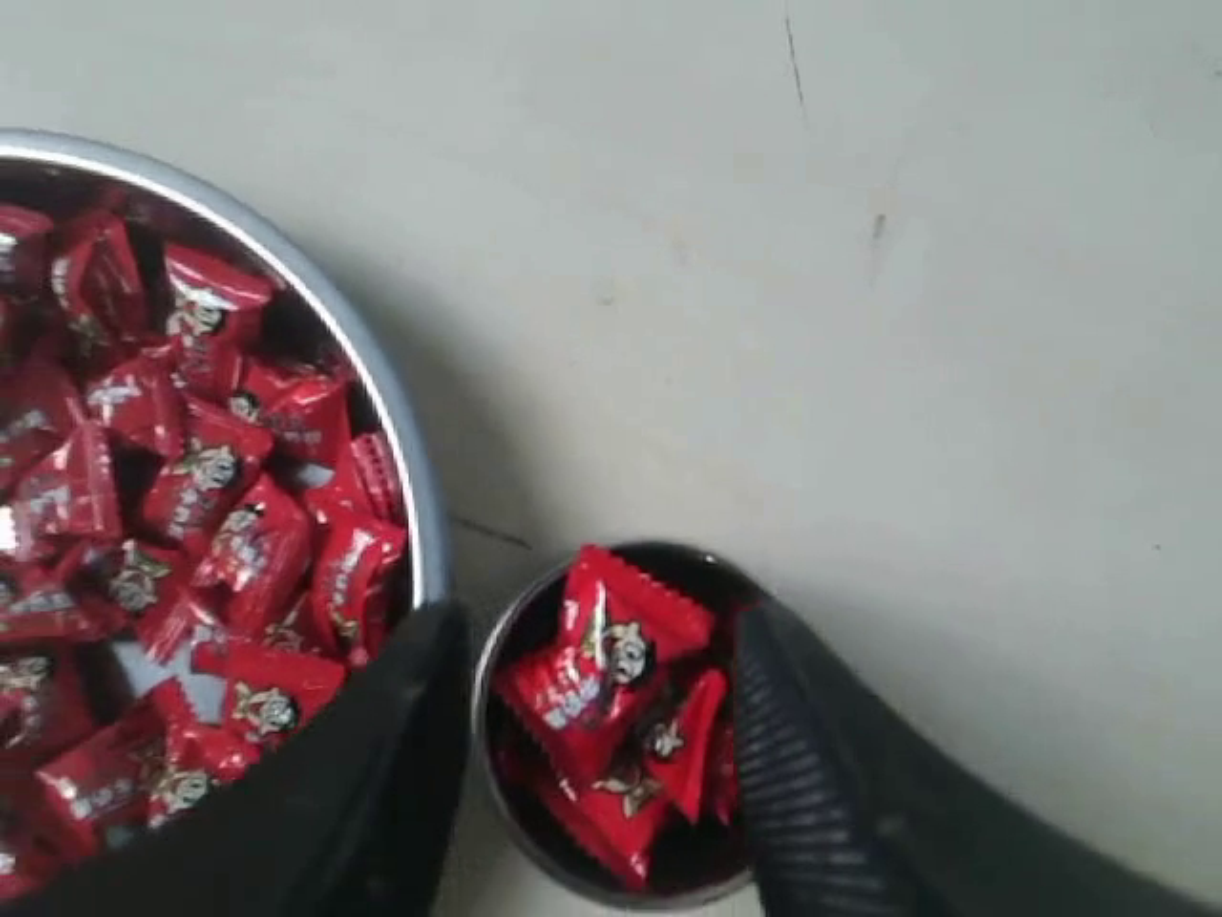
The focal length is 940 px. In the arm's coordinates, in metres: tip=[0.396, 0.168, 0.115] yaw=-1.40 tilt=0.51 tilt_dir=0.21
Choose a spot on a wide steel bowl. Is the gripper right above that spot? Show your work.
Wide steel bowl: at (52, 172)
Where the gripper would land: (606, 638)
Error right in the image ≈ -0.139 m
Error up in the image ≈ 0.109 m
Image right, in the arm's axes = (cos(yaw), sin(yaw)) = (cos(-1.40), sin(-1.40)) = (0.170, -0.985)
Image up, in the arm's axes = (-sin(yaw), cos(yaw)) = (0.985, 0.170)
Move = error right × image right + error up × image up = -0.139 × (0.170, -0.985) + 0.109 × (0.985, 0.170) = (0.084, 0.155) m
New position = tip + move = (0.396, 0.168) + (0.084, 0.155) = (0.480, 0.323) m
Distance to move = √(0.084² + 0.155²) = 0.176 m
Lined up (within 0.02 m)? 0.176 ≥ 0.02, so no
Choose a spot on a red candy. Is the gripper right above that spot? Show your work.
Red candy: at (197, 488)
Where the gripper would land: (606, 638)
Error right in the image ≈ -0.104 m
Error up in the image ≈ 0.032 m
Image right, in the arm's axes = (cos(yaw), sin(yaw)) = (cos(-1.40), sin(-1.40)) = (0.170, -0.985)
Image up, in the arm's axes = (-sin(yaw), cos(yaw)) = (0.985, 0.170)
Move = error right × image right + error up × image up = -0.104 × (0.170, -0.985) + 0.032 × (0.985, 0.170) = (0.014, 0.108) m
New position = tip + move = (0.396, 0.168) + (0.014, 0.108) = (0.410, 0.276) m
Distance to move = √(0.014² + 0.108²) = 0.109 m
Lined up (within 0.02 m)? 0.109 ≥ 0.02, so no
